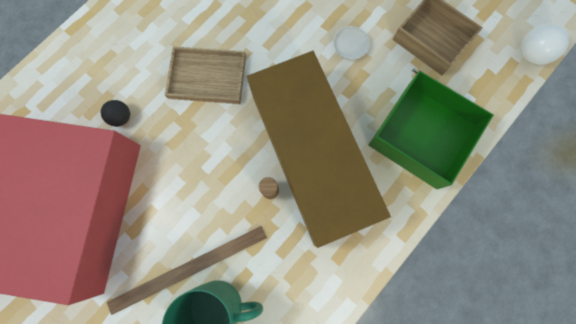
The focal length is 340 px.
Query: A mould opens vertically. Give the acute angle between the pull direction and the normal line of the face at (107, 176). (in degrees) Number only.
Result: 89
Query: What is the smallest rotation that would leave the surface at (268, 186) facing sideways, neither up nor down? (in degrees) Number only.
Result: 90
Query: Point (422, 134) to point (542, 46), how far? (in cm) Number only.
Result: 21
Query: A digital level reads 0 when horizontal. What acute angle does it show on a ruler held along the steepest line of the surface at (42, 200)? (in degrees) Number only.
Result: 0
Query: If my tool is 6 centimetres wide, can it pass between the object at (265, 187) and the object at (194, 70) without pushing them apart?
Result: Yes
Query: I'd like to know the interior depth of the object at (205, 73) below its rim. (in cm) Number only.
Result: 1
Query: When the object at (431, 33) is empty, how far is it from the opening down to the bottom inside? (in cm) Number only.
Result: 3
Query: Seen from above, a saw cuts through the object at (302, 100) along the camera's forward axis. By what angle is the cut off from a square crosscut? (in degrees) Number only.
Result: 68
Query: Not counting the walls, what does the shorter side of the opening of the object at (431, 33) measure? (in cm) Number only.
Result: 8
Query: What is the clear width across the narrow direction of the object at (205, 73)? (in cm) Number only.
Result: 7
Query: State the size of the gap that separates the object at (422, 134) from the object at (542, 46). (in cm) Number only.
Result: 13
